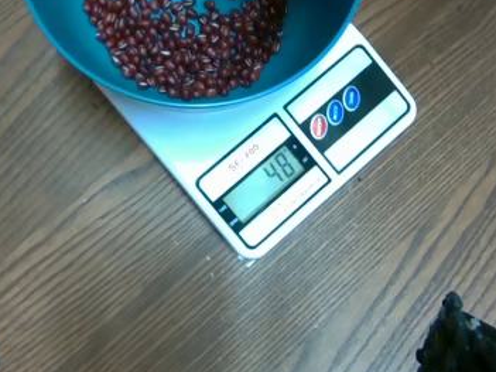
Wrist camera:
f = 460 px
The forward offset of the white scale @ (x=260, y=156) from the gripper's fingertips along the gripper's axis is 188 millimeters.
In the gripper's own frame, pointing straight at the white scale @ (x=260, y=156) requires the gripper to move down.
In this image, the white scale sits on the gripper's right.
